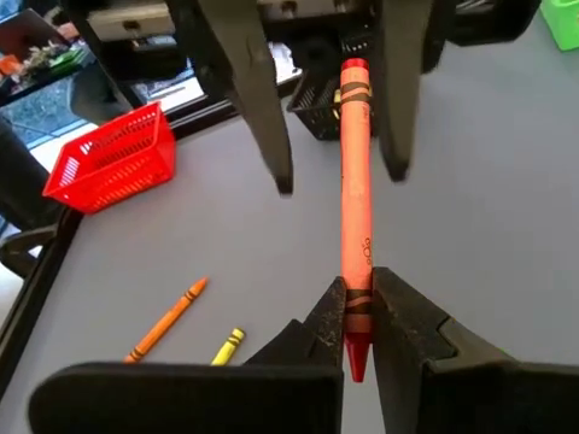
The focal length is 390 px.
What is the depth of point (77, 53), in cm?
162.1
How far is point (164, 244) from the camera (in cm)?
40.1
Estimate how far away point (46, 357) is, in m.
0.348
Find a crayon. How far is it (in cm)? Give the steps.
Pixel: (355, 181)
Opposite edges: (354, 58), (358, 382)
Size in pixels = sqrt((358 - 354)**2 + (382 - 58)**2) = 324 px
Real size ~ 8.7 cm
Distance = focal length * real size / size in pixels = 390 * 8.7 / 324 = 10.5 cm
